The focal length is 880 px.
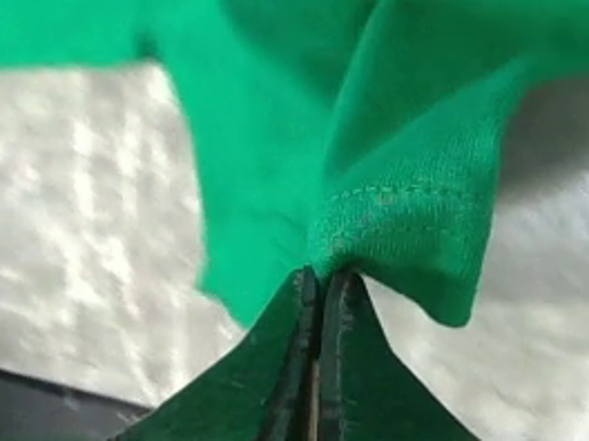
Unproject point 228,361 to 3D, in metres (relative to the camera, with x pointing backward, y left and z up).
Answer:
(-0.103, 0.008, -0.016)

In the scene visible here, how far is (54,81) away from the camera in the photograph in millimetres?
330

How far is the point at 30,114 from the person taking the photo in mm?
352

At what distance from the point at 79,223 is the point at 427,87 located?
212mm

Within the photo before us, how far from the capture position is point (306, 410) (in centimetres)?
9.0

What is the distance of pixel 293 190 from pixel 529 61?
8.8cm

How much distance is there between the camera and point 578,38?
0.17 metres

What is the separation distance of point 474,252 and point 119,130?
0.18 metres

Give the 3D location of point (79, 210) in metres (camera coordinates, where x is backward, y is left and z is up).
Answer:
(-0.350, 0.084, 0.004)

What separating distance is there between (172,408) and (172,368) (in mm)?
256

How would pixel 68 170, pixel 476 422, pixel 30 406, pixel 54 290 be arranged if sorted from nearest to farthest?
pixel 476 422
pixel 68 170
pixel 54 290
pixel 30 406

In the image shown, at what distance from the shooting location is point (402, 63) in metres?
0.18

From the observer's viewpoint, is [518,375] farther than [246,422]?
Yes

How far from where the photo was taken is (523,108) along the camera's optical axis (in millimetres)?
197

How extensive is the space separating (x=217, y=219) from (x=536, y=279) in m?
0.11

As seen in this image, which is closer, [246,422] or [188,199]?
[246,422]

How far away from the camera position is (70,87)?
0.32 meters

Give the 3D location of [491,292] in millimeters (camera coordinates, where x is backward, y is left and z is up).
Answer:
(-222, -50, -18)

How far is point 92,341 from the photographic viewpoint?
38.0 centimetres

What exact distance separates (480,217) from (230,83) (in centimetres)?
11.0

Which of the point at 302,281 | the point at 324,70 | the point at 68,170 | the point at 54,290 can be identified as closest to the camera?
the point at 302,281

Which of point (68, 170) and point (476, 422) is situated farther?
point (68, 170)

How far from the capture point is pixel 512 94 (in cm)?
17.2
